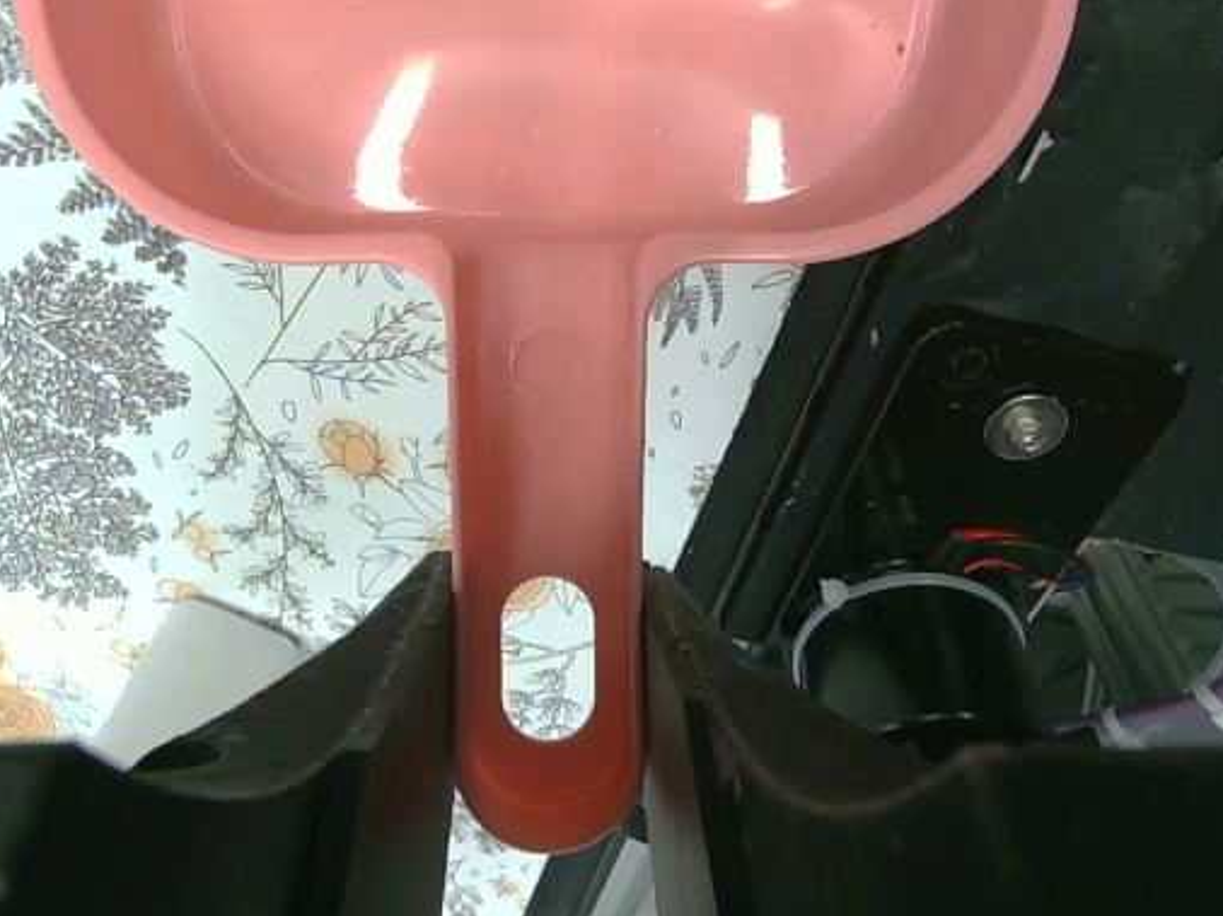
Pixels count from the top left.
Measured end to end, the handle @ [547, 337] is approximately 8.0 cm.
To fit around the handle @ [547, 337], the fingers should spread 2.5 cm.
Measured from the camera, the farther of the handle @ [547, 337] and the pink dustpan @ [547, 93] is the pink dustpan.
